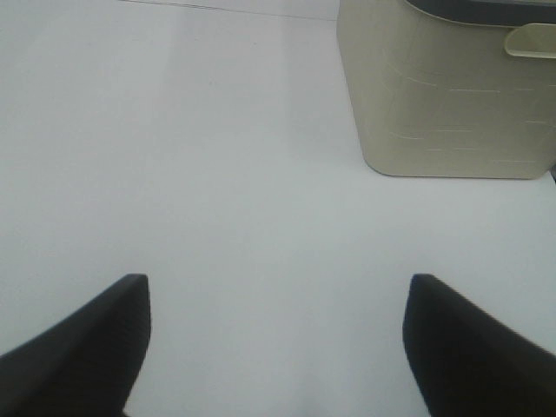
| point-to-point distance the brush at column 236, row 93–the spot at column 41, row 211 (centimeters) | Not in frame |
